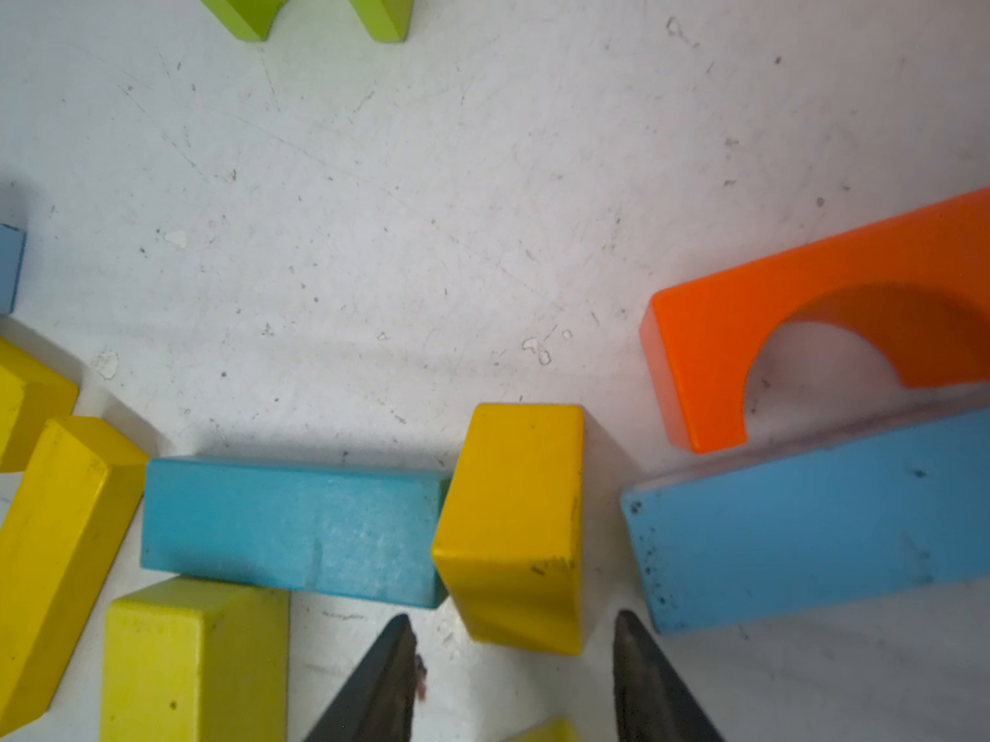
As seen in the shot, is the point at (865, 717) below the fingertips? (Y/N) Y.
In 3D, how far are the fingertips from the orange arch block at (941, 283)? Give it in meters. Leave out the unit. 0.101
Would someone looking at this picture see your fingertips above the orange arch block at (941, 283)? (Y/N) N.
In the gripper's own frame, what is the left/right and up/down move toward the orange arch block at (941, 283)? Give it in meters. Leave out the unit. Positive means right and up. 0.072, 0.070
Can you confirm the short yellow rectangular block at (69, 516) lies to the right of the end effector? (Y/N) N.
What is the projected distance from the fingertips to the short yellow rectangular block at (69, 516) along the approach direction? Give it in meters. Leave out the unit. 0.036
